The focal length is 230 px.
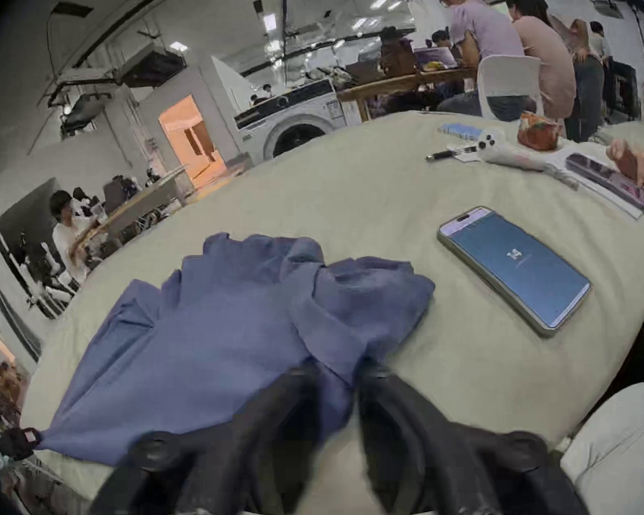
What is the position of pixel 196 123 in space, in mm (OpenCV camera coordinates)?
(-3293, -3429, 4845)

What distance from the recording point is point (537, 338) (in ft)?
0.36

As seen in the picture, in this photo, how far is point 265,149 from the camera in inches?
48.40

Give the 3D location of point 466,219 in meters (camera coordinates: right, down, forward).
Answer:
(0.149, -0.040, 0.208)

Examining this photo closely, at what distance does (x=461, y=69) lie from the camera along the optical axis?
966mm

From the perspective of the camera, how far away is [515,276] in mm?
142

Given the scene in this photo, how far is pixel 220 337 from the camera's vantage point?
141 mm

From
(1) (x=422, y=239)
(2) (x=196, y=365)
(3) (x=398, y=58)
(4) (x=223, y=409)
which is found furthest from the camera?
(3) (x=398, y=58)

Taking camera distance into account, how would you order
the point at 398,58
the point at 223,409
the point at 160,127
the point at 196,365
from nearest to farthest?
the point at 223,409, the point at 196,365, the point at 398,58, the point at 160,127

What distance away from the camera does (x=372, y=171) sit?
1.255ft

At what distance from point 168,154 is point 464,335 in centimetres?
696.1

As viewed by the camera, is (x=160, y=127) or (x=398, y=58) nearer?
(x=398, y=58)

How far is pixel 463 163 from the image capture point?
317 millimetres

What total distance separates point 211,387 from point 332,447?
7.9 cm

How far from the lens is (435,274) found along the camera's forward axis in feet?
0.60

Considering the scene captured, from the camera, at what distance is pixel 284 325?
0.439 ft

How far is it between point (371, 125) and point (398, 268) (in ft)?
2.48

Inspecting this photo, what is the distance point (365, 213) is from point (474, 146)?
28.2 centimetres

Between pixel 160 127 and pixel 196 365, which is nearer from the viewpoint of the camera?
pixel 196 365

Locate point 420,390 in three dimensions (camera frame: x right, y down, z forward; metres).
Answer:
(0.059, 0.082, 0.121)

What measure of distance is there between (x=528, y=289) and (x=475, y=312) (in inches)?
1.91

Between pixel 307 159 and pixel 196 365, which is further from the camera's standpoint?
pixel 307 159

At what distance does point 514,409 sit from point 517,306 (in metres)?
0.07
